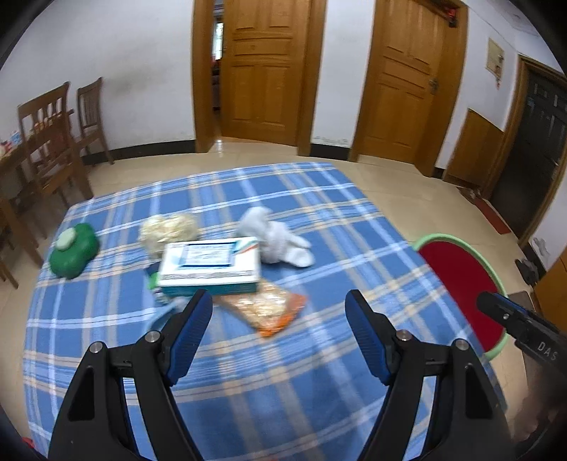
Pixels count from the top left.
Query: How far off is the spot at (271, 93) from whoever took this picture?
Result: Around 163.0 cm.
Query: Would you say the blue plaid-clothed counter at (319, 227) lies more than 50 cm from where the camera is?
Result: no
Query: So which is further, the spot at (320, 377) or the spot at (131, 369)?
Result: I think the spot at (320, 377).
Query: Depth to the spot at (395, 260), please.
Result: It's about 25.0 cm away.
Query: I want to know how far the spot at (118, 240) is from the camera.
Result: 24.2 cm from the camera.
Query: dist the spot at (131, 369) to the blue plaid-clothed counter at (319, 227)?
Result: Around 25.9 cm, point to point.
